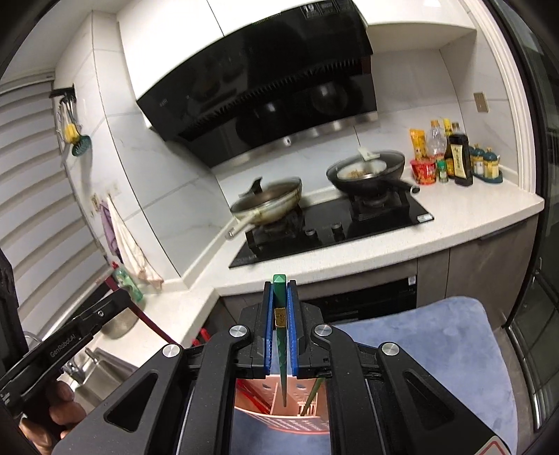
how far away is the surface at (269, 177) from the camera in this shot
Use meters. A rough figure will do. 1.13 m
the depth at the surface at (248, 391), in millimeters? 275 mm
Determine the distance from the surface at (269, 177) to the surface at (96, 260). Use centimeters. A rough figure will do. 103 cm
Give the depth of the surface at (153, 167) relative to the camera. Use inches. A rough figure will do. 29 in
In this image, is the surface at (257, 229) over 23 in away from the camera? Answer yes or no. Yes
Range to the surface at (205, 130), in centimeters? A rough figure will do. 87 cm
